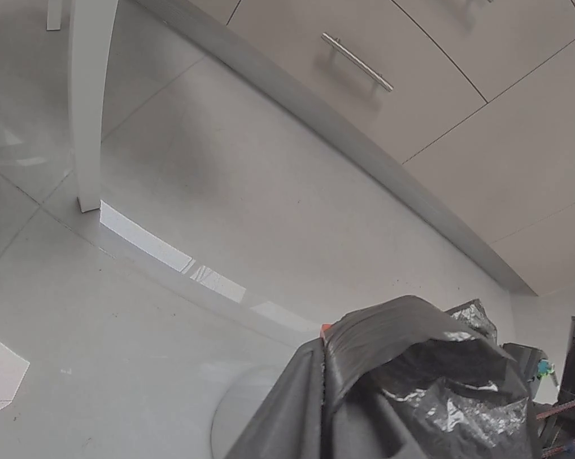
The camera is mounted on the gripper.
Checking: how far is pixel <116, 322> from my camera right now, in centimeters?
Maybe 31.7 centimeters.
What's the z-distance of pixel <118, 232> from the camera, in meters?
It's about 0.356 meters away.
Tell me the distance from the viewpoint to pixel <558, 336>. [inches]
It's about 27.5 inches away.
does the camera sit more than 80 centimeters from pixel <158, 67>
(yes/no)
no
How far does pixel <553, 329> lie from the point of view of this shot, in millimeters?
Estimated at 725 millimeters.
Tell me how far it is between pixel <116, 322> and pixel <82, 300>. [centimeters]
It's about 4.7 centimeters.
